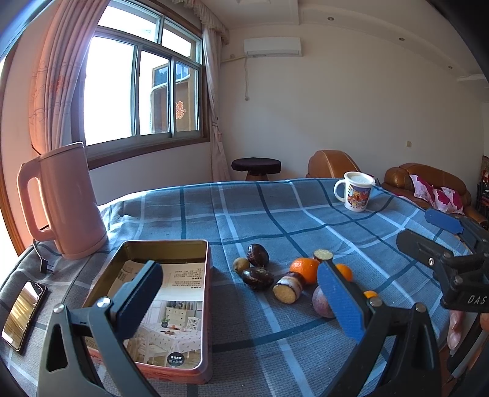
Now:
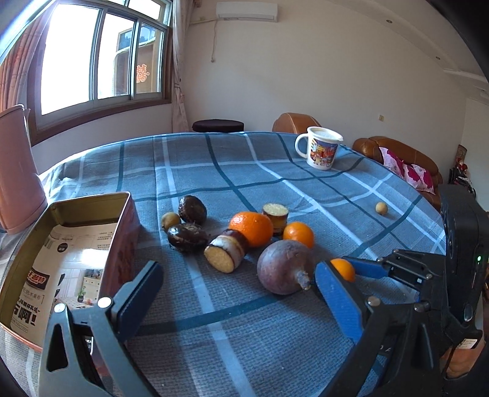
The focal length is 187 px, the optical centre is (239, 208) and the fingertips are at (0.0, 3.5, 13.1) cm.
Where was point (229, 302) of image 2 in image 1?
[291, 324]
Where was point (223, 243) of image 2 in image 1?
[288, 282]
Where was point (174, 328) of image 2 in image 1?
[251, 344]
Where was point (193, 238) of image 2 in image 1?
[264, 279]
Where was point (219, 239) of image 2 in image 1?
[285, 279]
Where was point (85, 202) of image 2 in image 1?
[159, 244]
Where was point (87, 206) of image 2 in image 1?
[161, 247]
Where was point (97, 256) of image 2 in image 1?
[177, 291]
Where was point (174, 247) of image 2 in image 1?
[247, 285]
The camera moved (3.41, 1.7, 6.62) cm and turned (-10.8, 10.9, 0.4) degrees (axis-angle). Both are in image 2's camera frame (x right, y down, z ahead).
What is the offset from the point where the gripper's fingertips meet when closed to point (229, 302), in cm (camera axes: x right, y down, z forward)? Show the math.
In image 1: (291, 324)
Lens distortion: too large to triangulate
Depth ~ 15.1 cm
Right of the camera ~ -0.9 cm
Down from the camera ~ 8.3 cm
From the fingertips = (right, down, depth) - fingertips = (-0.9, 8.3, 15.1) - (0.0, 3.5, 13.1) = (-0.9, 4.8, 2.0) cm
Between the fingers? no
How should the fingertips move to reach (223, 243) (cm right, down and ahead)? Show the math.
In image 1: (288, 282)
Lens distortion: too large to triangulate
Depth ~ 17.1 cm
Right of the camera = (x - centre x) * depth / focal length = (223 - 239) * 17.1 / 187 = -1.5 cm
Down from the camera = (y - centre y) * depth / focal length = (243 - 208) * 17.1 / 187 = 3.2 cm
From the fingertips = (right, down, depth) - fingertips = (-1.5, 3.2, 17.1) - (0.0, 3.5, 13.1) = (-1.5, -0.3, 4.0) cm
Between the fingers? no
